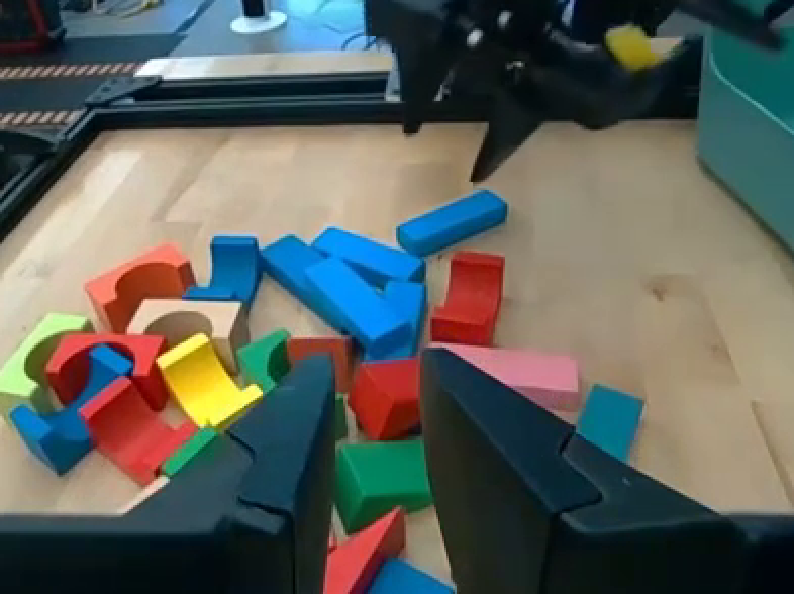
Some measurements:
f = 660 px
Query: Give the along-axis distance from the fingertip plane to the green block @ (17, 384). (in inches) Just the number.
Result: 8.1
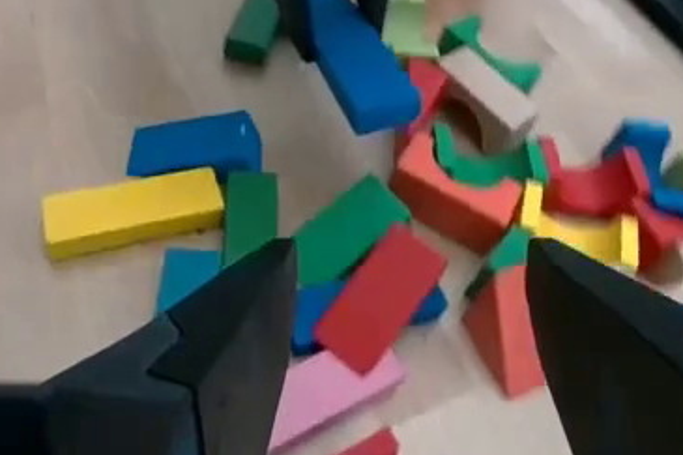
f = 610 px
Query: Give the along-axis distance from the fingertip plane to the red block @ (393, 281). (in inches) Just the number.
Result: 4.9
